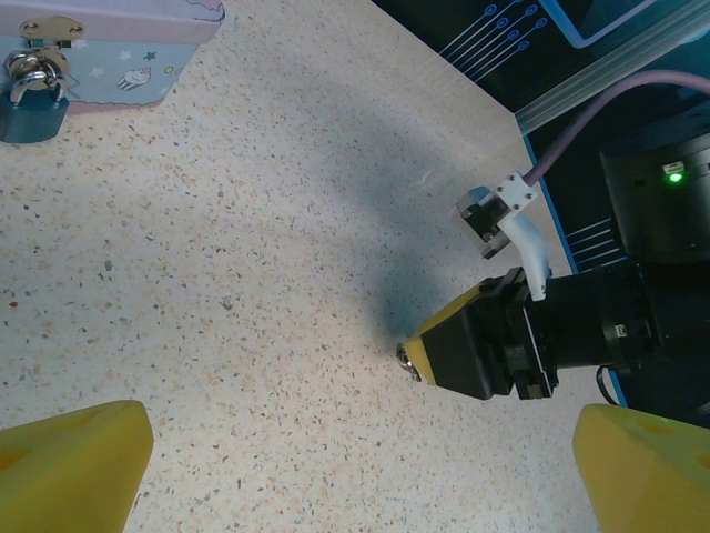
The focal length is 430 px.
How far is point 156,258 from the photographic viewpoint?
0.23 metres

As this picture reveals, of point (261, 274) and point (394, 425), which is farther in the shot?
point (394, 425)

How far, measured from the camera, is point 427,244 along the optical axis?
1.395ft

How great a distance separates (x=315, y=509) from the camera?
0.779 ft

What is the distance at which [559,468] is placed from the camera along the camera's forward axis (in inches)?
17.61

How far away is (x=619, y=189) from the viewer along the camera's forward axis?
213 mm

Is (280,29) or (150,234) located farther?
(280,29)

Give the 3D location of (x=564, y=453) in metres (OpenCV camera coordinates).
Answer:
(0.228, 0.204, 0.466)

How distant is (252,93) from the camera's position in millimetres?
326

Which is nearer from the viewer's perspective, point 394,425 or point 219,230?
point 219,230

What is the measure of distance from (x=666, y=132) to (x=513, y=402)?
0.975 ft

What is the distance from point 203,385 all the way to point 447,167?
405 mm

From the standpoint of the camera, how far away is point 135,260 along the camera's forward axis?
8.60 inches

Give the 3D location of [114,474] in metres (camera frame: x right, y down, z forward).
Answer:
(-0.046, 0.040, 0.082)

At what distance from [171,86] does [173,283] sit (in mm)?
116

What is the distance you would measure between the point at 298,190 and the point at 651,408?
0.69 m

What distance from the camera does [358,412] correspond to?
28.5 cm
